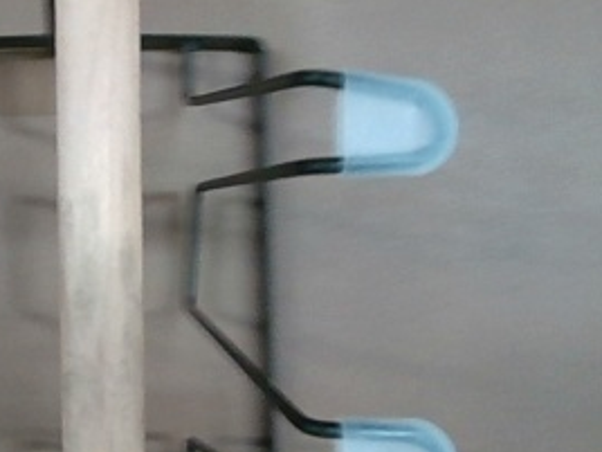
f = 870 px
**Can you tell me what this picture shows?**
A black wire frame with light blue covered tips sits against a grey background, with a pale, wood-like bar running vertically on the left.

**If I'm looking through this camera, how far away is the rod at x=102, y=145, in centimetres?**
13.0 centimetres

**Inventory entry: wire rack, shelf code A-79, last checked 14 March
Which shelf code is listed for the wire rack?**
A-79

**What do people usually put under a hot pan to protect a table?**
A trivet

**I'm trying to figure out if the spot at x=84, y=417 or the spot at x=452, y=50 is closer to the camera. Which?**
the spot at x=84, y=417

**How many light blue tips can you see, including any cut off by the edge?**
Two

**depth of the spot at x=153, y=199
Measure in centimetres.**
30.9 centimetres

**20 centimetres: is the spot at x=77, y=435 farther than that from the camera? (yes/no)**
no

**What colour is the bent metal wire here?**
Black

